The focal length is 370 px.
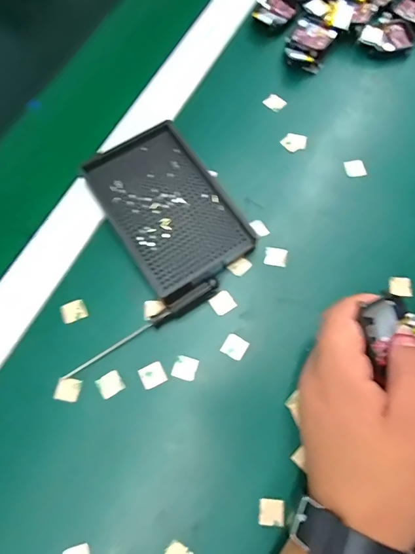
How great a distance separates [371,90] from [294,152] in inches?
4.26

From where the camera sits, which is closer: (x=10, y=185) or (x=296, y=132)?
(x=296, y=132)

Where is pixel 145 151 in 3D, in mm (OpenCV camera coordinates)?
(-54, -109, 323)

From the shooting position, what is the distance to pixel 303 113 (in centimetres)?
35.4

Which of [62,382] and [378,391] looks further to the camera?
[62,382]

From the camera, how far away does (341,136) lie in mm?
345

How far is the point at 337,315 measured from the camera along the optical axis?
223 millimetres

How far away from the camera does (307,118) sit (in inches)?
13.86

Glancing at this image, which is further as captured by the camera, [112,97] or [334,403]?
[112,97]

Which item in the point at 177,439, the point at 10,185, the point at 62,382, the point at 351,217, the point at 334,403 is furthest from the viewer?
the point at 10,185

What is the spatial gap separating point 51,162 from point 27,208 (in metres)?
0.118

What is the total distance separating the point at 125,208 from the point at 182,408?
0.231 m

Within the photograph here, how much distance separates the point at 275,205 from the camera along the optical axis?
1.053 feet

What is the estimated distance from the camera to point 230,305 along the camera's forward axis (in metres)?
0.293

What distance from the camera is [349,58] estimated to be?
1.208 feet

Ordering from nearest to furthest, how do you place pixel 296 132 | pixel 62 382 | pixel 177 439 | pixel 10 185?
pixel 62 382 < pixel 296 132 < pixel 177 439 < pixel 10 185

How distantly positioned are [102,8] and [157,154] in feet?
2.715

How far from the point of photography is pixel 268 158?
0.335m

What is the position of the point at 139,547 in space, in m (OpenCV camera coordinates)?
(-0.061, 0.240, 0.331)

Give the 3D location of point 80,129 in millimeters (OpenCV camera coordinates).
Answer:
(-293, -338, 856)

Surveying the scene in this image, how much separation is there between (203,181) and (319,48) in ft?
0.595

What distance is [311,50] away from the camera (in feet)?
1.169

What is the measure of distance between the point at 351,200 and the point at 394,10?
233mm
